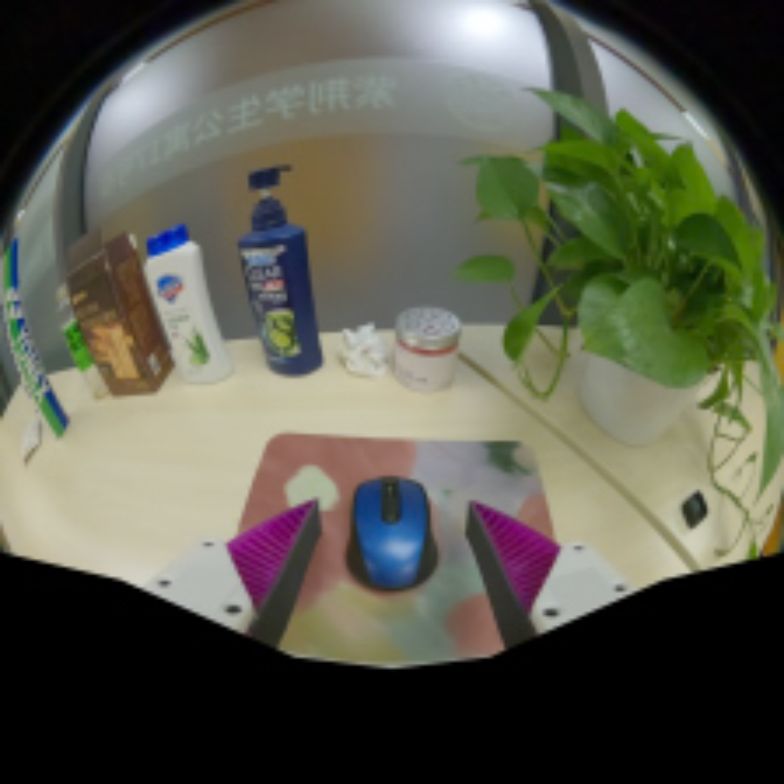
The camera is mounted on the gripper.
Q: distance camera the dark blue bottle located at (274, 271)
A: Approx. 26.6 cm
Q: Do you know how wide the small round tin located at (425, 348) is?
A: Approx. 6.1 cm
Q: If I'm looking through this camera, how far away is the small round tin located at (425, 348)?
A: Approx. 30.2 cm
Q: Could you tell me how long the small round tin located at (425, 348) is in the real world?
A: Approx. 8.8 cm
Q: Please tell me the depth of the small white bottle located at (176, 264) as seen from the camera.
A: Approx. 24.1 cm
